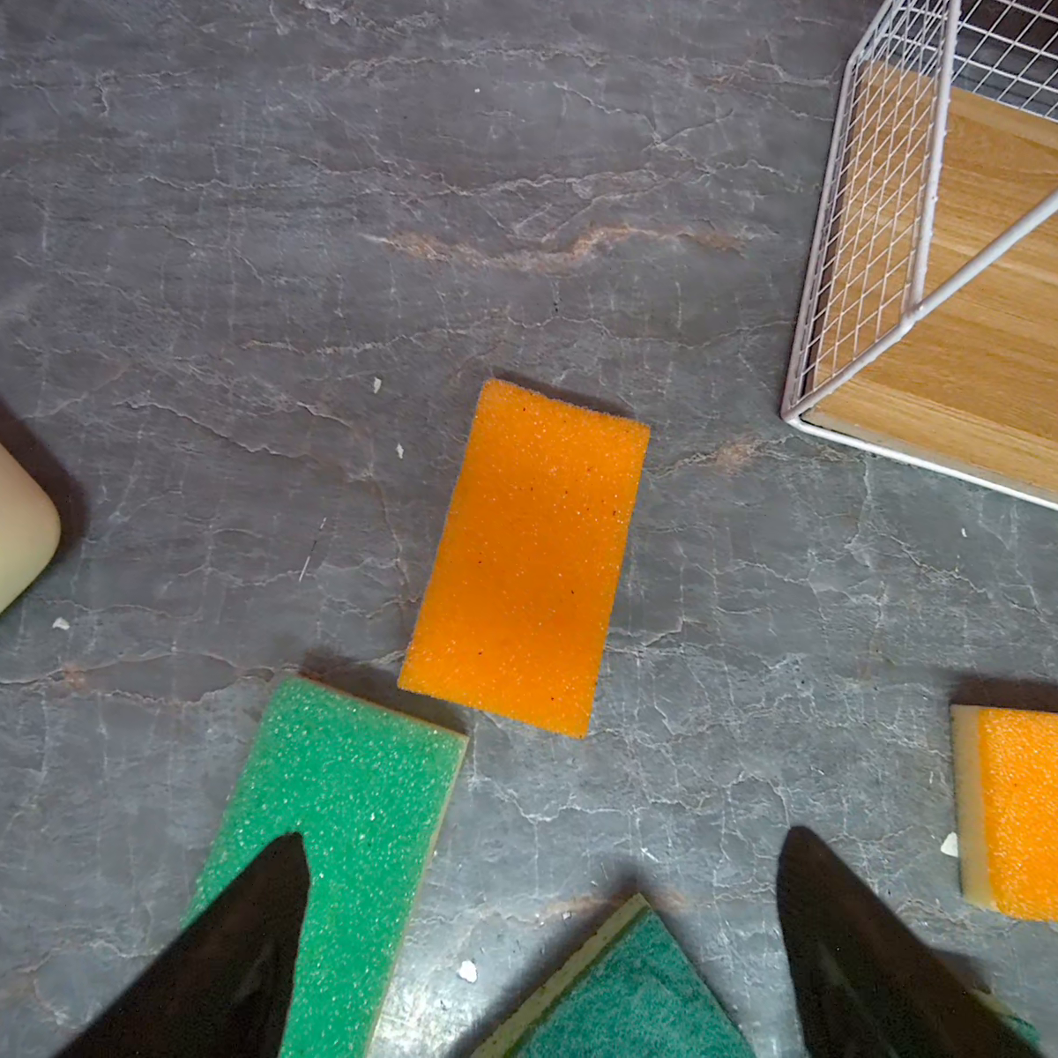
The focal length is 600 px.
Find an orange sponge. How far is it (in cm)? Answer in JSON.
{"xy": [510, 633], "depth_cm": 21.8}
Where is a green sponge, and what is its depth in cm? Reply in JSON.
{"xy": [346, 780], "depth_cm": 20.1}
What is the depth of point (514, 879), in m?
0.22
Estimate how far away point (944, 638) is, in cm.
25.4
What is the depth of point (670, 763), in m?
0.23
